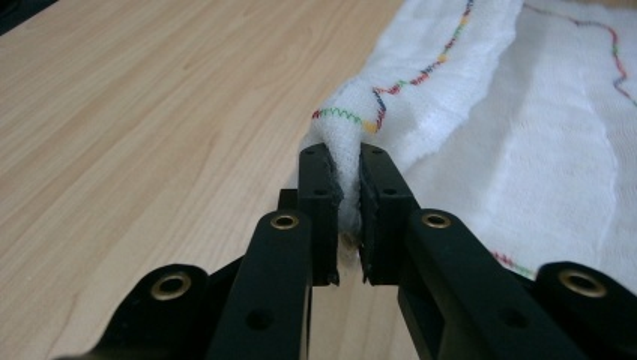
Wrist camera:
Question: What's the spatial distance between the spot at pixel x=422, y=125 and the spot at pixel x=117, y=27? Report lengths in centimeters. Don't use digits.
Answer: twenty-eight centimetres

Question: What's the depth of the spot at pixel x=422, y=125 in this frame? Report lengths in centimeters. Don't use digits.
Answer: fourteen centimetres

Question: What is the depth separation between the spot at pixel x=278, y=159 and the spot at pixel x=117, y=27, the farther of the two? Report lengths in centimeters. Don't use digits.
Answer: eight centimetres

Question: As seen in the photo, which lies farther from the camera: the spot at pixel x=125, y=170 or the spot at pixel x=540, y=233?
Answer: the spot at pixel x=125, y=170

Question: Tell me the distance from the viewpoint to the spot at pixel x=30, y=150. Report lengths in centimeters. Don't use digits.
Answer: twenty-one centimetres

